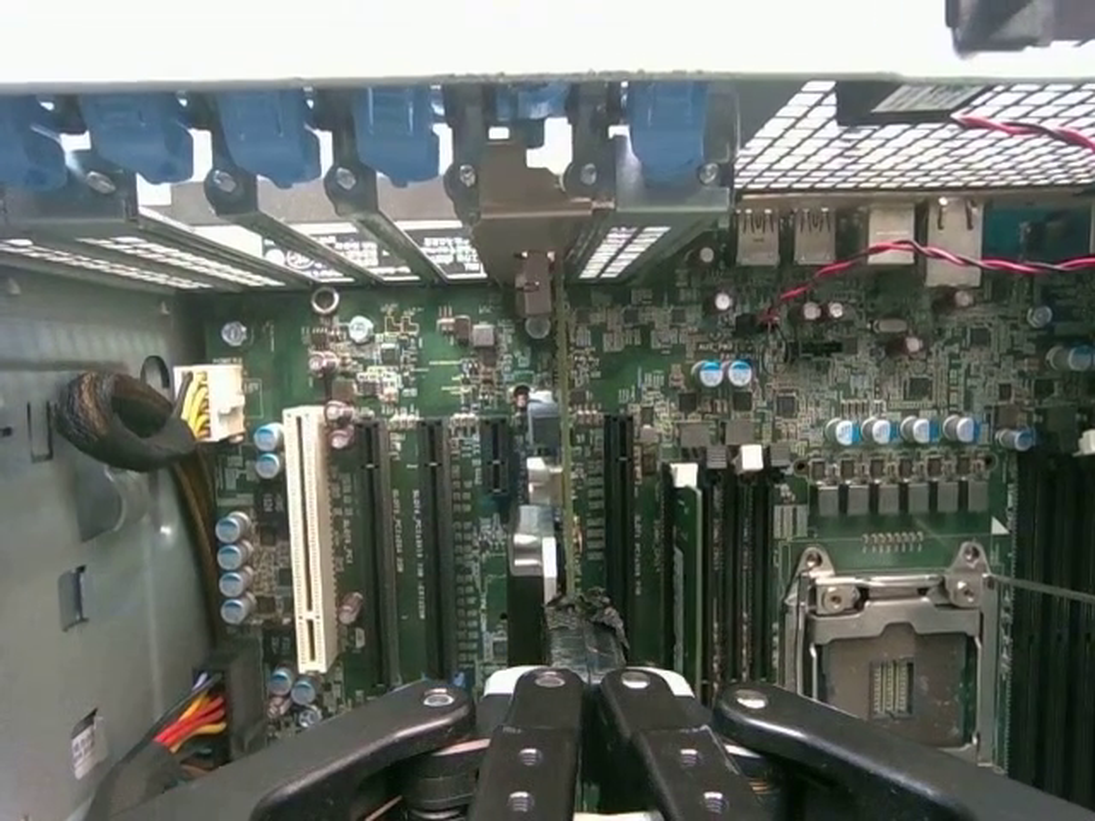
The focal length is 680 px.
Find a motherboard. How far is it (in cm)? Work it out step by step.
Position in the image: (762, 486)
Endpoints: (218, 459), (1016, 493)
Apparent size = √((1016 − 218)² + (493 − 459)²) = 799 px
Physical size ≈ 27.3 cm
Distance = focal length × physical size ÷ apparent size = 680 × 27.3 ÷ 799 = 23.2 cm
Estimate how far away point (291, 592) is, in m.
0.228
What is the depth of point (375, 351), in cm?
22.4
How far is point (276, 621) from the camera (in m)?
0.228
